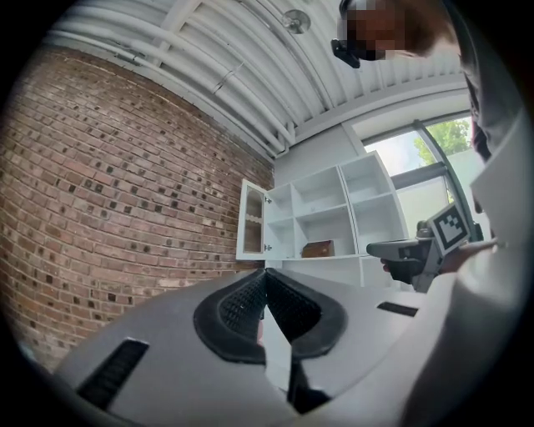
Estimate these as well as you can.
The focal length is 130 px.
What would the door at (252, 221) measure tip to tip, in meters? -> Approx. 0.643 meters.
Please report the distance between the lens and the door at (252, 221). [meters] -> Approx. 0.997 meters.
